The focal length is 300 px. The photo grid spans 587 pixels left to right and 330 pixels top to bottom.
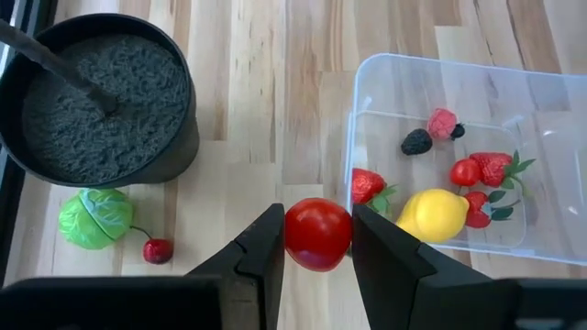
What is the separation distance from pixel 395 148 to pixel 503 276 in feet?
0.47

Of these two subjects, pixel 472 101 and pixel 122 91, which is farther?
pixel 472 101

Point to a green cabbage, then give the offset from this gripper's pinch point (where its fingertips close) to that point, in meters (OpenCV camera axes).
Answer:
(96, 218), offset (-0.161, 0.019, 0.113)

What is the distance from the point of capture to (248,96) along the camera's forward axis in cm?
28.4

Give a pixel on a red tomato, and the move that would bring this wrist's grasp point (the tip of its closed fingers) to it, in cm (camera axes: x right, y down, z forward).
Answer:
(317, 236), offset (-0.3, 0.3, -1.3)

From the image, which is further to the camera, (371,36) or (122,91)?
(371,36)

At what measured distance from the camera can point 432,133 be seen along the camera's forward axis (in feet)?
0.90

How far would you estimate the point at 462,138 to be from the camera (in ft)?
0.93

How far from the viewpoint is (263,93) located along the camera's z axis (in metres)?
0.29

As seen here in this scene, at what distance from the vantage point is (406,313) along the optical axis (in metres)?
0.06

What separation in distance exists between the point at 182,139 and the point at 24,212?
0.18 m

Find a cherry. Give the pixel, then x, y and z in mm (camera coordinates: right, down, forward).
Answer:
[158,249], at (-110, 66, 237)

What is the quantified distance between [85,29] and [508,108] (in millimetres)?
370

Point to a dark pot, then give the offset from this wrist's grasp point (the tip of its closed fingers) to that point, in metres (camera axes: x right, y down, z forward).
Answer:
(96, 101), offset (-0.135, -0.061, 0.074)

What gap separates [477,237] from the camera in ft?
0.86

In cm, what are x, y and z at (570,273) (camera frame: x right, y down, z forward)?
(24.2, 9.3, 26.0)

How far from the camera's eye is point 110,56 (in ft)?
0.67

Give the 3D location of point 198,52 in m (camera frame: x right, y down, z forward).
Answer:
(-0.097, -0.114, 0.294)

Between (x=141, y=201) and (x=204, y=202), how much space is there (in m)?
0.05

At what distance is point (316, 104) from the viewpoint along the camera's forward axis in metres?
0.29
